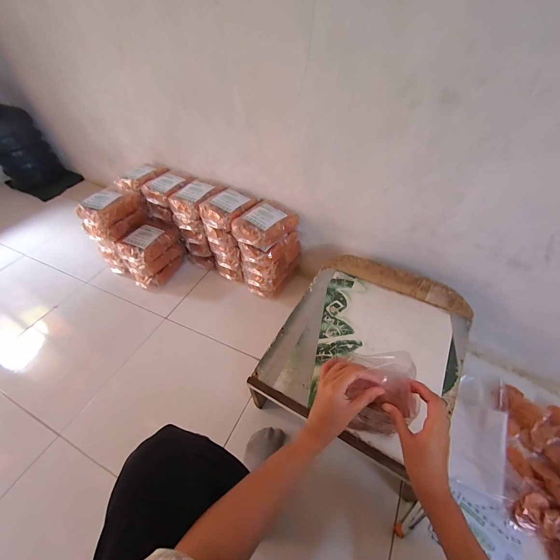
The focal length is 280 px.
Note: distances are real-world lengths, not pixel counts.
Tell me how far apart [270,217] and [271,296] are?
30.4 cm

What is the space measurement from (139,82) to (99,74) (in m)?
0.23

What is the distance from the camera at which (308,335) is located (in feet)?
2.27

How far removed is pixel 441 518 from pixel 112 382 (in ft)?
2.76

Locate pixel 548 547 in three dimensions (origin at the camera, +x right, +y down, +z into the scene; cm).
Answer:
(50.6, 50.5, 53.2)

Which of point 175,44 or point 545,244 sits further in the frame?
point 175,44

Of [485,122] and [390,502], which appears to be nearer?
[485,122]

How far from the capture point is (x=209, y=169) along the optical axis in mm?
1034

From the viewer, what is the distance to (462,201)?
1.938 feet

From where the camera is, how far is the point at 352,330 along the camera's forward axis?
687 mm

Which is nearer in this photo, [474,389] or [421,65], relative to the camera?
[421,65]

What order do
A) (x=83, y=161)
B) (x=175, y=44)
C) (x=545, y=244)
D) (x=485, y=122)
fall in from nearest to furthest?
(x=485, y=122), (x=545, y=244), (x=175, y=44), (x=83, y=161)

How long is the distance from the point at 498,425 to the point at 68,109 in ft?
6.75

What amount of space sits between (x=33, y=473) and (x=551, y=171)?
1.25m

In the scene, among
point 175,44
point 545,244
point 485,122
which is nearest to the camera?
point 485,122

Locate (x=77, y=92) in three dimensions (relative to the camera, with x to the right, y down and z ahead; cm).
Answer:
(-88.2, -81.7, 123.1)

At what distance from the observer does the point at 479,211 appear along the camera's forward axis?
0.58 meters

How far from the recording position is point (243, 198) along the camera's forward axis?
902mm

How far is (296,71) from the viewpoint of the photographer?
61.4cm

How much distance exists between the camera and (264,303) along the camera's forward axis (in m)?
1.02

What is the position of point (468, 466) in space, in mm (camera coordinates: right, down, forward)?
(414, 410, 620)

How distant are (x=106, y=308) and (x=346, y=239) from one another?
843 mm

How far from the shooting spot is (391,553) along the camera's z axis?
21.53 inches
